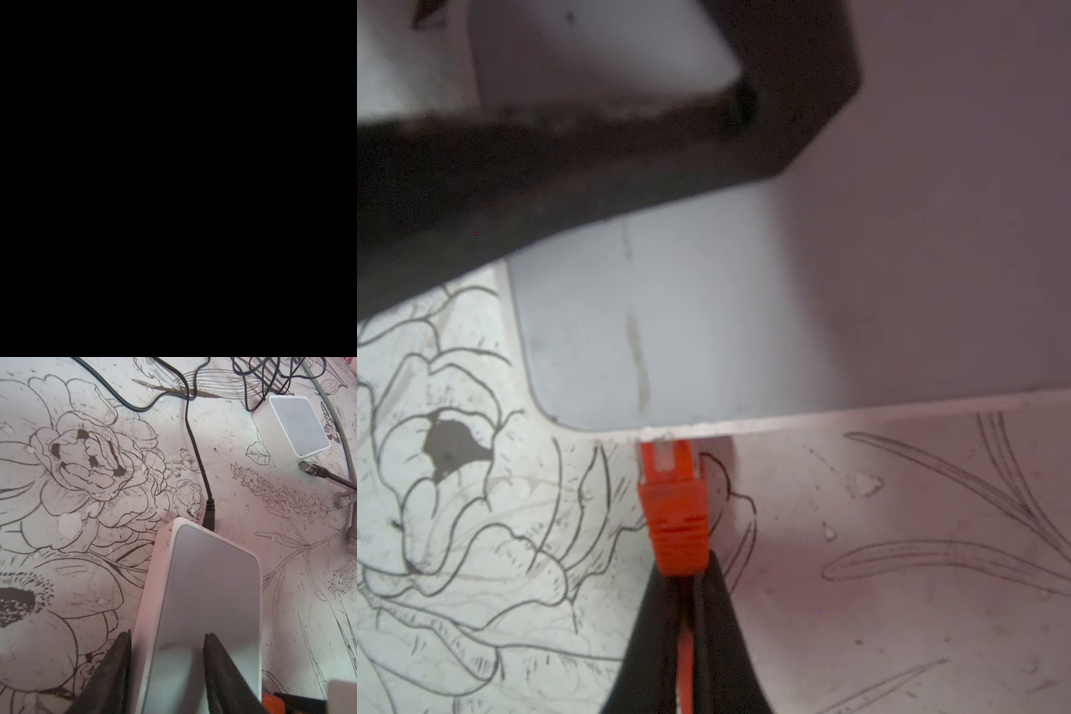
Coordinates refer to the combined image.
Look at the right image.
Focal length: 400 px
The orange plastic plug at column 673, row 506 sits 0.027 meters from the gripper's fingertips.
